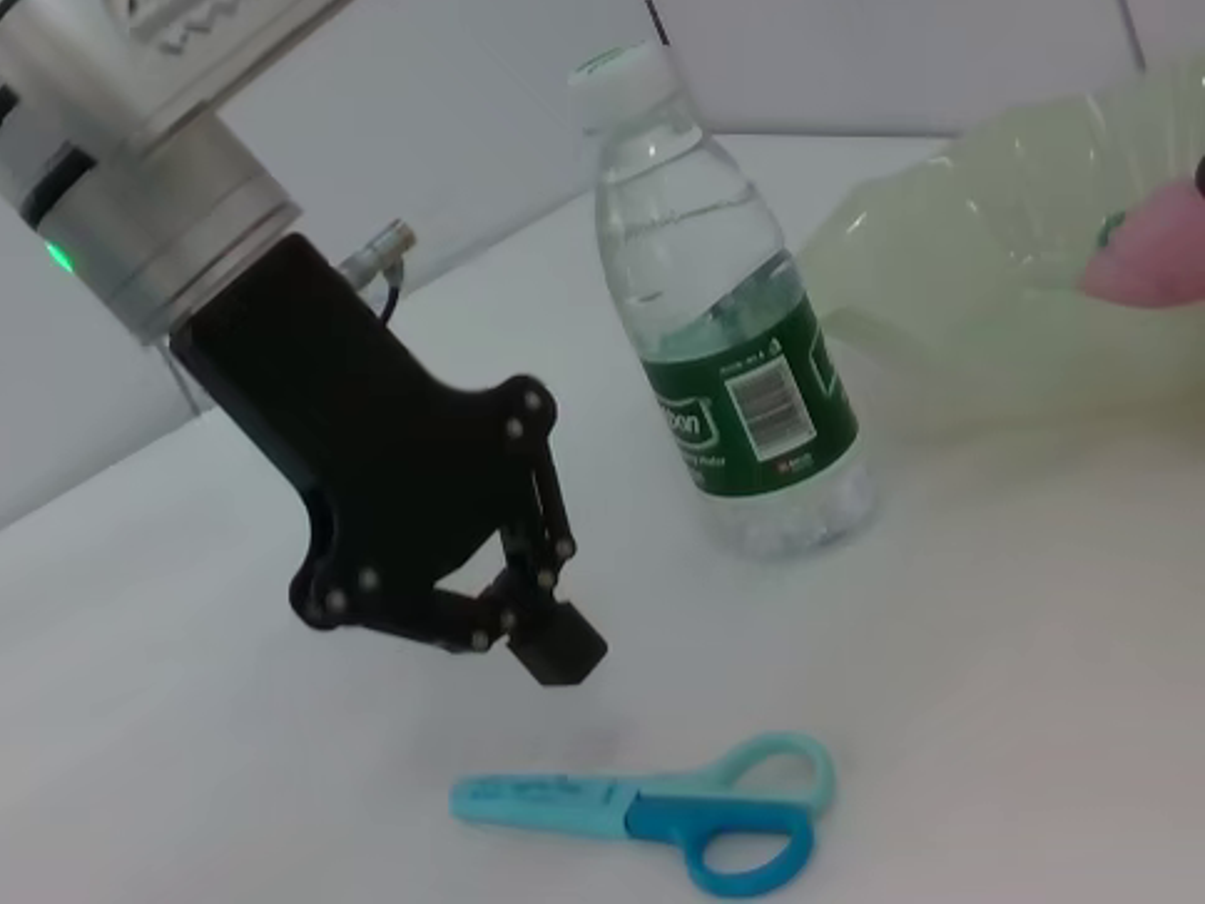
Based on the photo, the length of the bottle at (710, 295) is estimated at 18.0cm.
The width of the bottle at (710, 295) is 5.9cm.
